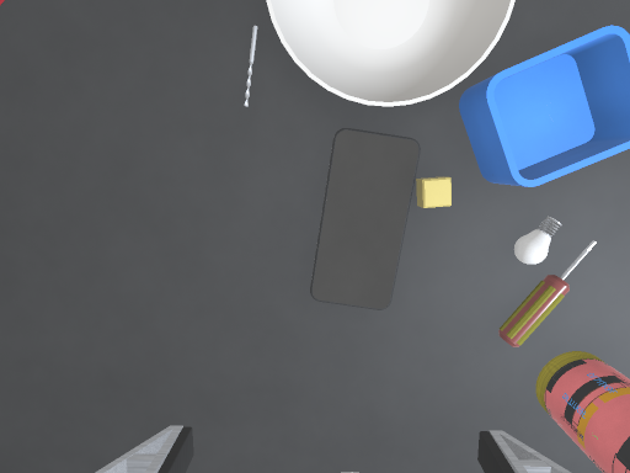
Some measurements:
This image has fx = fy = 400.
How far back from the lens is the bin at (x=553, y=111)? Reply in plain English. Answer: That's 33.0 centimeters.
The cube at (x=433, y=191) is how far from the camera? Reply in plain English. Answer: Close to 32.2 centimeters.
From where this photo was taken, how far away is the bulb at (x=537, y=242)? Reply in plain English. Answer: Maybe 32.9 centimeters.
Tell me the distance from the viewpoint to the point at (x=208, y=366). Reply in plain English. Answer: Roughly 37.5 centimeters.
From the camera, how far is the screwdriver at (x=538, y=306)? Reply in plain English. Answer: Estimated at 34.1 centimeters.
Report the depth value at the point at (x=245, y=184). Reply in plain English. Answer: It's roughly 34.4 centimeters from the lens.
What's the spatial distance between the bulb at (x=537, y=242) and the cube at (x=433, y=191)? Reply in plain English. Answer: I'd say 9.6 centimeters.
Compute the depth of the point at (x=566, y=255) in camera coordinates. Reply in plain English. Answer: Around 35.4 centimeters.
